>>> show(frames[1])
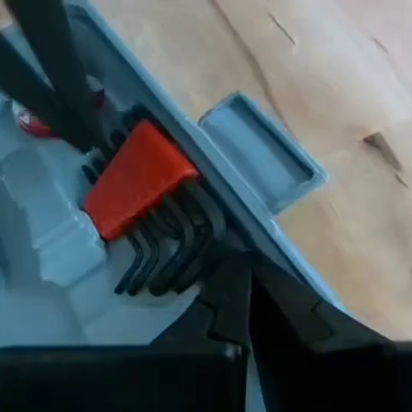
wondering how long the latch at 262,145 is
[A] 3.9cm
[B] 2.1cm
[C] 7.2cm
A
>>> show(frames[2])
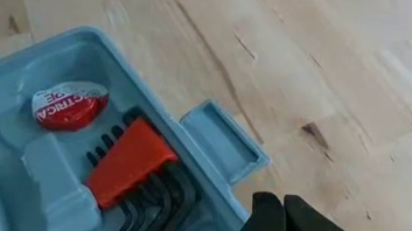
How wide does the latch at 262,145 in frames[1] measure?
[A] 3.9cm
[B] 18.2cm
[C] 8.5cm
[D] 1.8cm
D
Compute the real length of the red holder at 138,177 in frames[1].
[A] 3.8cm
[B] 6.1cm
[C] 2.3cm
A
